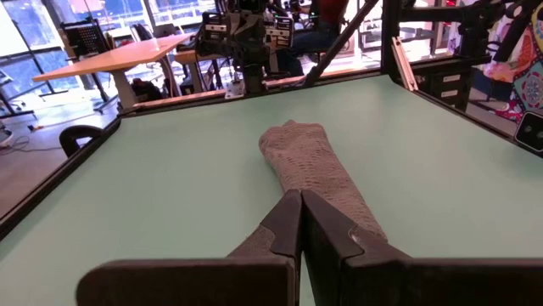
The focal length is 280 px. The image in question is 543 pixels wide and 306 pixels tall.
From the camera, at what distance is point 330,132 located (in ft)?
1.715

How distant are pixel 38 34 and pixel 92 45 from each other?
91.1 centimetres

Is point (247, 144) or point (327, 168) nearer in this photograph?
point (327, 168)

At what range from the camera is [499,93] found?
9.215 ft

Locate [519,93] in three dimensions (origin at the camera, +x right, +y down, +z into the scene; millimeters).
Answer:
(2255, -578, 2492)

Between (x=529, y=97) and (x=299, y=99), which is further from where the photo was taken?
(x=529, y=97)

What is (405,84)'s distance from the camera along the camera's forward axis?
687mm

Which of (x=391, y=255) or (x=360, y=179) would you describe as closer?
(x=391, y=255)

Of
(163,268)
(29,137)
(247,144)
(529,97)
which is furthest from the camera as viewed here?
(29,137)

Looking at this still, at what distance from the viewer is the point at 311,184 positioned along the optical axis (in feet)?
1.066

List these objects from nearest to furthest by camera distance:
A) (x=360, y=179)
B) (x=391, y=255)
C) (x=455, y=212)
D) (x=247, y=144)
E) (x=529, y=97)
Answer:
(x=391, y=255) < (x=455, y=212) < (x=360, y=179) < (x=247, y=144) < (x=529, y=97)

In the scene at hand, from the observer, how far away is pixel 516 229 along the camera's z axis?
276 millimetres

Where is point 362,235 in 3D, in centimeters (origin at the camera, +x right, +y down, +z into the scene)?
(2.2, 2.0, 6.9)

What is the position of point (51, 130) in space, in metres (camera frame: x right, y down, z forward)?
(-2.878, -0.331, 3.510)

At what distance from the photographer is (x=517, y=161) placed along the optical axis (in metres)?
0.364

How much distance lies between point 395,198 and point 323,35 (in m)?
2.029

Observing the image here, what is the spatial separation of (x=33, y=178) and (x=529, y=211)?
3.203 m

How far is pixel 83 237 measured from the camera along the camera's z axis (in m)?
0.352

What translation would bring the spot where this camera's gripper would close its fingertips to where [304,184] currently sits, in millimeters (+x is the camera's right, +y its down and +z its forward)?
(26, 14, 216)

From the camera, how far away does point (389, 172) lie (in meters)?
0.385

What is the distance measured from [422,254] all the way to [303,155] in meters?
0.180

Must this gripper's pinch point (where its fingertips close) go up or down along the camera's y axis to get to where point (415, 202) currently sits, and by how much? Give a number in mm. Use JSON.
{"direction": "down", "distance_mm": 37}

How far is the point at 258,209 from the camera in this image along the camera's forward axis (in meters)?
0.357

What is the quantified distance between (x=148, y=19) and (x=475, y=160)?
14.406 ft

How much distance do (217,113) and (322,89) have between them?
0.292 metres

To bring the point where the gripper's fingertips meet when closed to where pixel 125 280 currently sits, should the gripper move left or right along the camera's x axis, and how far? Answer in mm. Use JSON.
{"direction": "left", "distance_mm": 30}

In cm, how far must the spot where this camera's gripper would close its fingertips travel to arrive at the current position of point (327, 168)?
24.9
